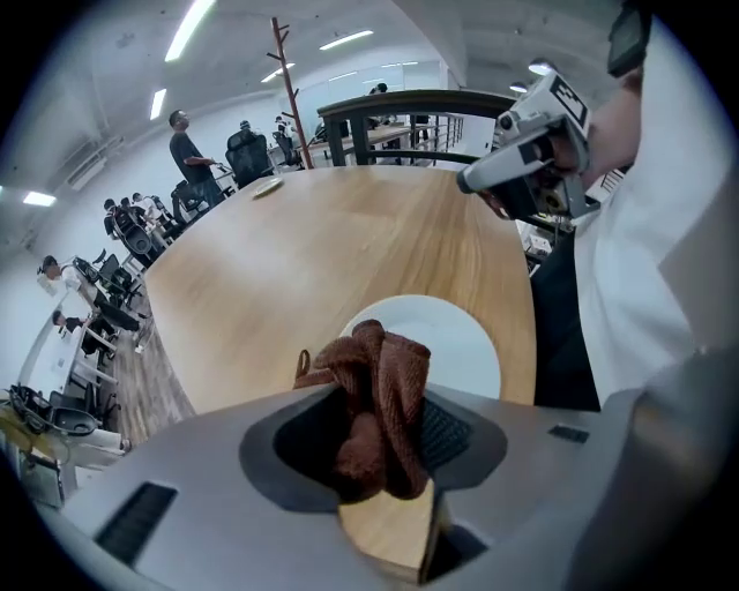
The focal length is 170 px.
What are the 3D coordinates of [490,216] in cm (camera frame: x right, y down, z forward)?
(24.5, -16.4, 30.1)

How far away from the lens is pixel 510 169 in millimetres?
112

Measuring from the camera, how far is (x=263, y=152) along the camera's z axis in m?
1.344

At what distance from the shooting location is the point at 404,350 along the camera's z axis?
0.089 metres

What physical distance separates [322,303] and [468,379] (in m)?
0.182

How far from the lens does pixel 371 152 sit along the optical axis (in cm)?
64.9

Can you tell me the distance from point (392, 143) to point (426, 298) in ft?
10.415

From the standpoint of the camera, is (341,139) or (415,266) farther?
(341,139)

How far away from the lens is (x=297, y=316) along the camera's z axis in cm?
20.8

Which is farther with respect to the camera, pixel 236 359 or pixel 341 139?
pixel 341 139

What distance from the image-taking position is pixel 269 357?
178mm

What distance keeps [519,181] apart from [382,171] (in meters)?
0.495

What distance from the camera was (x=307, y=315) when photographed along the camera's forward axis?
0.208 m

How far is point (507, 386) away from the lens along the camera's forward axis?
13.2 cm

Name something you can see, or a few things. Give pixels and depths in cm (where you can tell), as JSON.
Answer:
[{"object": "brown cloth", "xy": [377, 391]}, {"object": "white plate", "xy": [457, 341], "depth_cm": 16.0}]

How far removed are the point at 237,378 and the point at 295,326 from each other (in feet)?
0.310

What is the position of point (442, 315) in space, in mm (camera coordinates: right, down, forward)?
(76, 21, 176)
